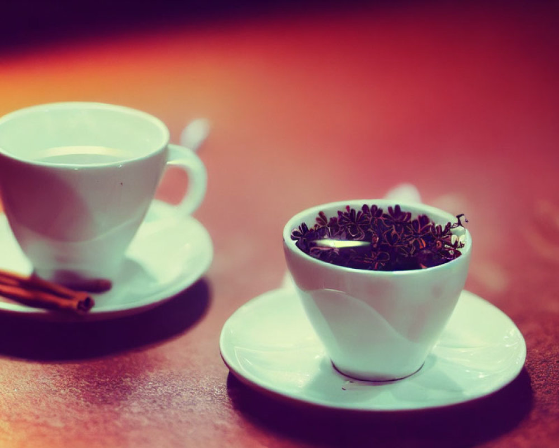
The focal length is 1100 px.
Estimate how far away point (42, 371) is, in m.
0.541
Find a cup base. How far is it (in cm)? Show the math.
Pixel: (374, 376)
Edges: (332, 365), (421, 369)
Apparent size = √((421 - 332)² + (369 - 365)²) = 89 px
True size ≈ 4.2 cm
Depth = focal length × true size / apparent size = 1100 × 4.2 / 89 = 51.9 cm
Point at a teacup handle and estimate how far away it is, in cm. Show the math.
Pixel: (193, 177)
Edges: (182, 146), (195, 210)
Apparent size = √((195 - 182)² + (210 - 146)²) = 65 px
True size ≈ 3.7 cm
Depth = focal length × true size / apparent size = 1100 × 3.7 / 65 = 62.6 cm
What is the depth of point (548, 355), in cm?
55.4
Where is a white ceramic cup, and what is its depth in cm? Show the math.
Pixel: (377, 300)
Edges: (288, 266), (445, 323)
Apparent size = √((445 - 288)² + (323 - 266)²) = 167 px
True size ≈ 7.6 cm
Depth = focal length × true size / apparent size = 1100 × 7.6 / 167 = 50.1 cm
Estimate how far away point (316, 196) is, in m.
0.746
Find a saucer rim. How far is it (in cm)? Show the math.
Pixel: (366, 408)
Edges: (226, 365), (521, 370)
Apparent size = √((521 - 226)² + (370 - 365)²) = 295 px
True size ≈ 13.4 cm
Depth = focal length × true size / apparent size = 1100 × 13.4 / 295 = 50.0 cm
